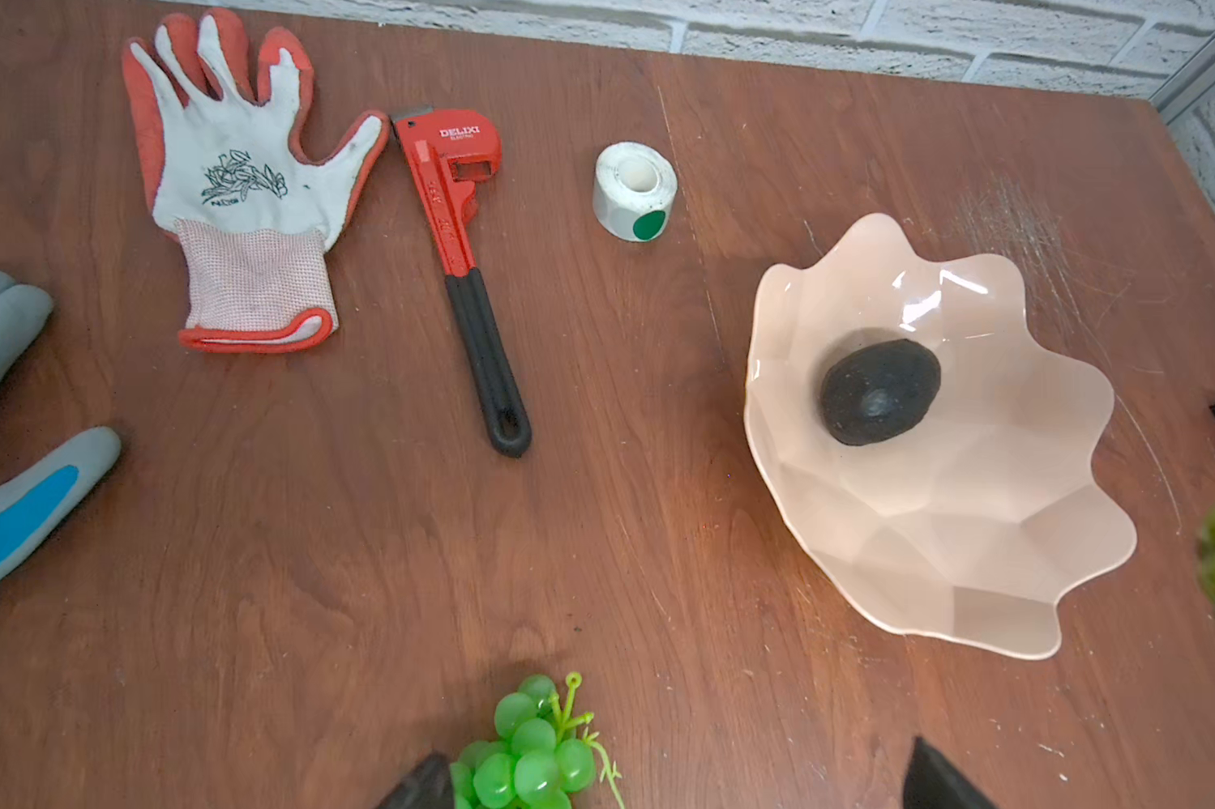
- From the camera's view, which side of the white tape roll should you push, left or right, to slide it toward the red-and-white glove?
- Right
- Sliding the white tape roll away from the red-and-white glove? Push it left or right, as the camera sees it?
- Right
